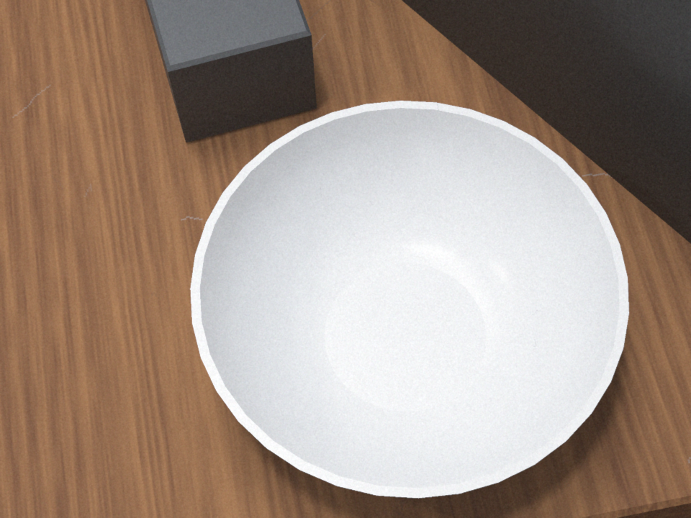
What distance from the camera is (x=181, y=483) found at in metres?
0.415

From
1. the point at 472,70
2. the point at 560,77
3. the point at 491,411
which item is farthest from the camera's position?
the point at 472,70

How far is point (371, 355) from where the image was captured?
43.0 centimetres

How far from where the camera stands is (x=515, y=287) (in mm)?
436

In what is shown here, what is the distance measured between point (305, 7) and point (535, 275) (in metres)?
0.157

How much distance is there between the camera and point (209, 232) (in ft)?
1.329

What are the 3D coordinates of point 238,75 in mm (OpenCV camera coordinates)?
(-39, -68, 446)

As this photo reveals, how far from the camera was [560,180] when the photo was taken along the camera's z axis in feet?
1.365

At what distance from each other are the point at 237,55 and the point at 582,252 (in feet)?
0.461

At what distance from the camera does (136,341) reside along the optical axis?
43.9 cm

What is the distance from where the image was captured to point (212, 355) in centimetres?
38.8

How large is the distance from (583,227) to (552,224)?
1.5 cm

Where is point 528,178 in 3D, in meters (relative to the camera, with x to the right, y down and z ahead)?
(0.064, -0.028, 0.426)

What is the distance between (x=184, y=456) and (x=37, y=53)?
0.185 m

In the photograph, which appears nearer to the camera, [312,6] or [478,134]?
[478,134]

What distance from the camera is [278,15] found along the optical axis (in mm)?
440
